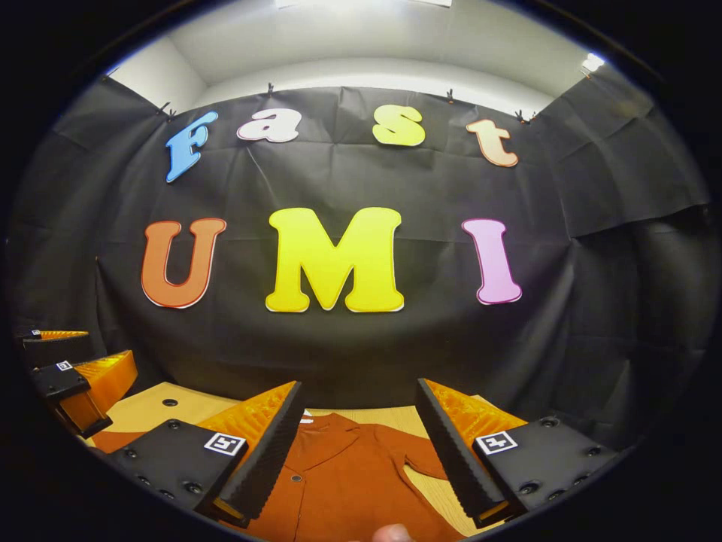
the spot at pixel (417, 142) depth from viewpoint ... 29.6 inches
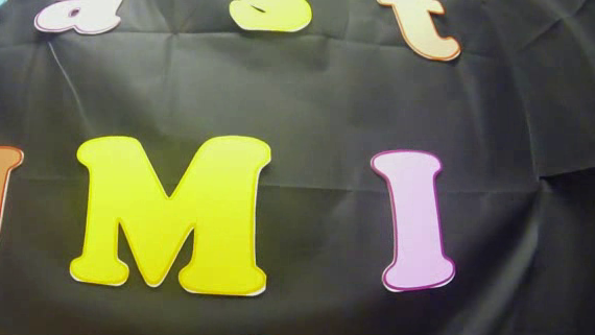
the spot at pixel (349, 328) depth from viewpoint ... 22.1 inches
